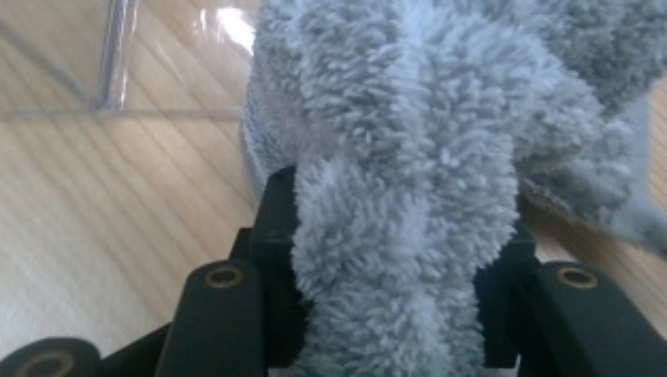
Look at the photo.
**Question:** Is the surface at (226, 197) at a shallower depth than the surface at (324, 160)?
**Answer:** No.

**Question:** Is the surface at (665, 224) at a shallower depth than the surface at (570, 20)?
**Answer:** No.

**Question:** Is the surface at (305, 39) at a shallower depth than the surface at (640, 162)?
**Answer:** Yes.

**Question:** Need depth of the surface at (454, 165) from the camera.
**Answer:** 6.8 centimeters.

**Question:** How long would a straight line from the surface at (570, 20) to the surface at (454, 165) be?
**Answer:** 3.0 centimeters.

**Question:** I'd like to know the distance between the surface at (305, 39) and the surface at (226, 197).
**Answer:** 6.7 centimeters.

